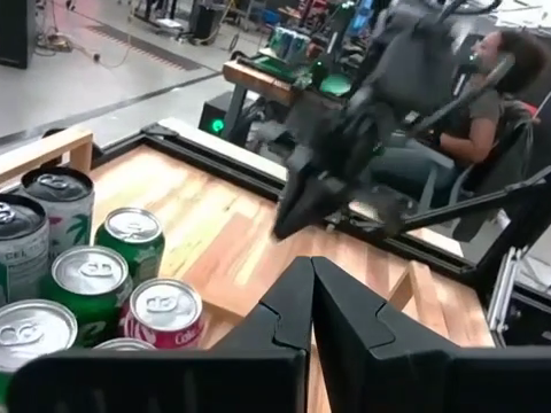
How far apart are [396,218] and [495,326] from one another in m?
0.43

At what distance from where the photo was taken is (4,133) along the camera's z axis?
214.8 cm

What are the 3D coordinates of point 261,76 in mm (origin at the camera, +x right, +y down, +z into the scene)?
(-65, -586, 1676)

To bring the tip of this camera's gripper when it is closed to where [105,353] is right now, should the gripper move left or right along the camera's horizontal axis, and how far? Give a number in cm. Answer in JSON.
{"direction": "left", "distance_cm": 2.7}

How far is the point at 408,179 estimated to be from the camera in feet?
6.05

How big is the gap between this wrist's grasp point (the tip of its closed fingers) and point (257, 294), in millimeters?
418

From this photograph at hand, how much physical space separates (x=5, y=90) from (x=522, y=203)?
3132 millimetres

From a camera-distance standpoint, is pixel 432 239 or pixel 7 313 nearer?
pixel 7 313

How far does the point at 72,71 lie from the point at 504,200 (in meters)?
3.58

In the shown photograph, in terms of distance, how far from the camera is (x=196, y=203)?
2.138ft

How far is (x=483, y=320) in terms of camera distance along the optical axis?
634 millimetres

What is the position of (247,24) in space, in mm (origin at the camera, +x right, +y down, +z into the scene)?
(-377, -2431, 4968)

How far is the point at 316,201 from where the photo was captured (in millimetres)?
369

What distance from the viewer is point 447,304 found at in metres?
0.64

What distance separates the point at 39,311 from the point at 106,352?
10.25 inches

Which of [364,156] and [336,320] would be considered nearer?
[336,320]

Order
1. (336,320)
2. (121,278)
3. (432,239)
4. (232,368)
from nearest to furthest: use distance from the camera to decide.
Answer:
(232,368)
(336,320)
(121,278)
(432,239)

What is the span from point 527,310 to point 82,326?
0.77 m

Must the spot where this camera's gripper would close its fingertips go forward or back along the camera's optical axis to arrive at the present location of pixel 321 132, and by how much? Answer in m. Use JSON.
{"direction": "forward", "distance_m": 0.218}

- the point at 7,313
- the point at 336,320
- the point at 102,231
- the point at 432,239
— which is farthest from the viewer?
the point at 432,239

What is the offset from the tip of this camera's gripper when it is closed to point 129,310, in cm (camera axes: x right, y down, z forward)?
(-12.0, 5.7, 16.6)

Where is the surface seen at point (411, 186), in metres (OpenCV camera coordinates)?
(0.680, -0.101, 1.852)

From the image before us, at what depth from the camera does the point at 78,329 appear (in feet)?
0.89

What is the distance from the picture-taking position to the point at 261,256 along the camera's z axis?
58.5 centimetres

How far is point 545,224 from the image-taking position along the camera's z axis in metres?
0.63

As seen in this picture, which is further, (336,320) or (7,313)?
(7,313)
